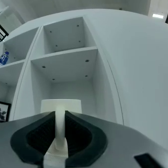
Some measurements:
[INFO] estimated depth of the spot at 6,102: 37.1 cm
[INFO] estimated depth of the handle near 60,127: 10.9 cm
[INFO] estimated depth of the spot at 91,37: 28.6 cm
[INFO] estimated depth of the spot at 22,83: 19.3 cm
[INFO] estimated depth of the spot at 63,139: 11.0 cm
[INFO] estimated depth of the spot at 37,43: 28.3 cm
